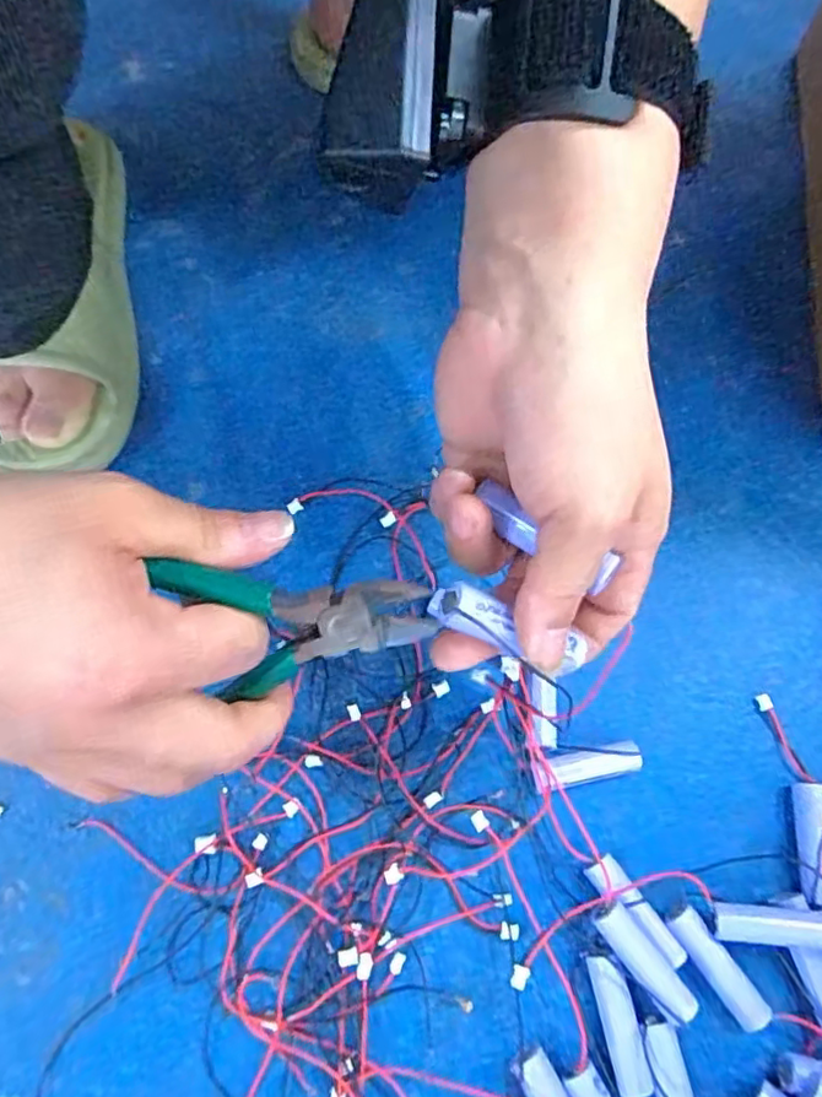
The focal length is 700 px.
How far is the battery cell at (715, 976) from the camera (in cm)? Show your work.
Endpoints: (677, 911), (763, 1028)
True size ≈ 6.1 cm
Apparent size = √((763 - 677)² + (1028 - 911)²) = 145 px
Depth = focal length · true size / apparent size = 700 · 6.1 / 145 = 29.4 cm
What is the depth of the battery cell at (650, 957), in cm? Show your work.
Endpoints: (604, 911), (690, 1021)
True size ≈ 5.6 cm
Apparent size = √((690 - 604)² + (1021 - 911)²) = 140 px
Depth = focal length · true size / apparent size = 700 · 5.6 / 140 = 28.0 cm
